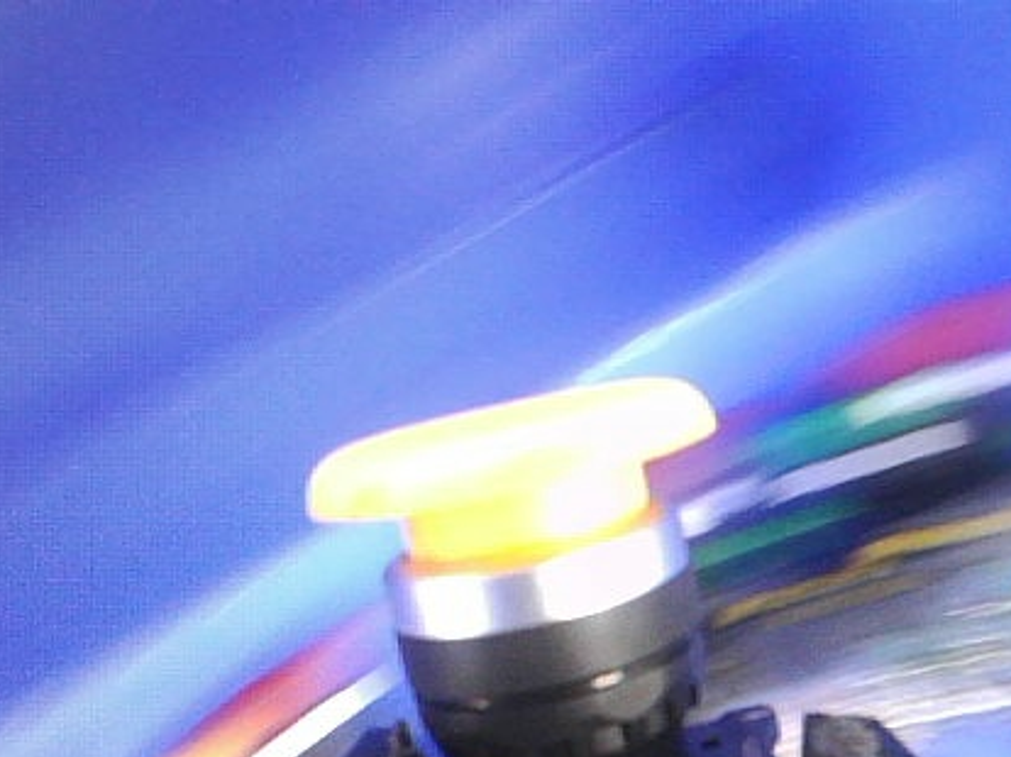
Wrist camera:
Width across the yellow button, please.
1.3 centimeters
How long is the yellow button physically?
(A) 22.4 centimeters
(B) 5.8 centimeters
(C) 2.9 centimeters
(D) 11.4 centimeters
C
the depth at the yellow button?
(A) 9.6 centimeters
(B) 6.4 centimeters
A
